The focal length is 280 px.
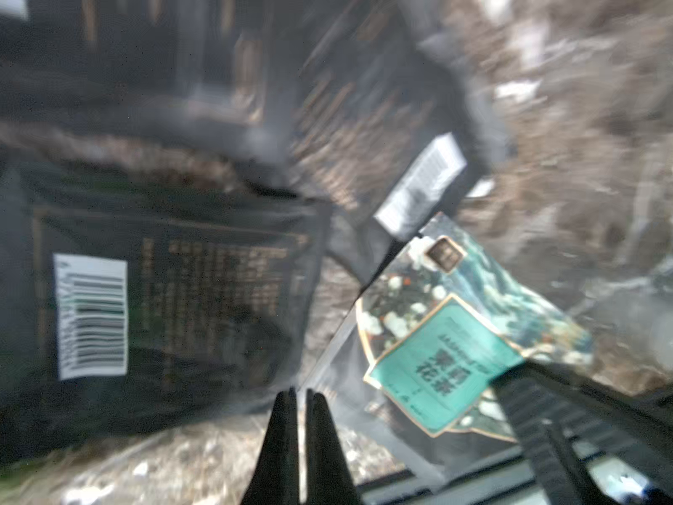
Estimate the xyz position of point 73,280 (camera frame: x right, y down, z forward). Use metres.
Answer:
(-0.067, 0.007, 0.065)

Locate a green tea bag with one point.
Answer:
[443, 354]

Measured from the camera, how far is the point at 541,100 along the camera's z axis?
127 millimetres

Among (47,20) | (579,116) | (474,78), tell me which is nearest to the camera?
(47,20)

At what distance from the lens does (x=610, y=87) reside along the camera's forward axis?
0.145 meters

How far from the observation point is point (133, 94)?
0.060 m

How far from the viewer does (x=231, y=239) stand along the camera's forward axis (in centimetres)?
7.9

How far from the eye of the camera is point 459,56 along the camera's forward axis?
0.103m

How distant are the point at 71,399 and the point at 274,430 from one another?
0.196ft

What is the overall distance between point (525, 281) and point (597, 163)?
6.7cm

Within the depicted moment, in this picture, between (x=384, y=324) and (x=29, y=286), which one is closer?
(x=29, y=286)

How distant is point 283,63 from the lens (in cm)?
7.4

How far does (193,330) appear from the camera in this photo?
8.2cm

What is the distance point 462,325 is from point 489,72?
8.8cm

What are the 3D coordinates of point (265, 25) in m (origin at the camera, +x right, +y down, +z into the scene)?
(-0.018, -0.054, 0.070)

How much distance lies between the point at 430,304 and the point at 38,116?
0.397 ft

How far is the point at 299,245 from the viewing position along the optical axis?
0.300 ft

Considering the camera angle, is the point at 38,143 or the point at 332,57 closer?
the point at 38,143
